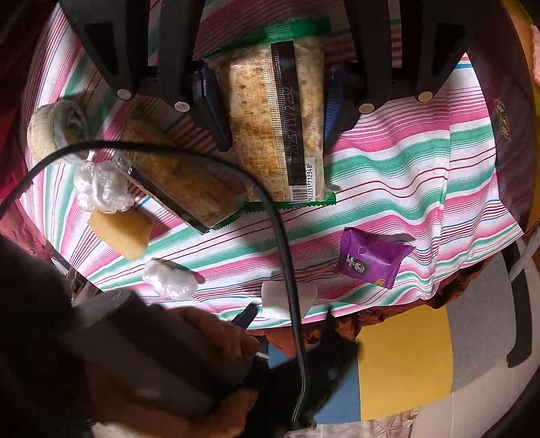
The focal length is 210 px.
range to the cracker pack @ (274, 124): 10 cm
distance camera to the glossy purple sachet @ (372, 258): 15 cm
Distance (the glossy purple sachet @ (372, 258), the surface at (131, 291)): 16 cm
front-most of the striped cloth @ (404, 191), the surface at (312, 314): the striped cloth @ (404, 191)
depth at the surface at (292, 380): 11 cm
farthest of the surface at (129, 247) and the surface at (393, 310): the surface at (393, 310)
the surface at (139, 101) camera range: 10 cm
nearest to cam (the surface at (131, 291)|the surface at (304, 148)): the surface at (131, 291)
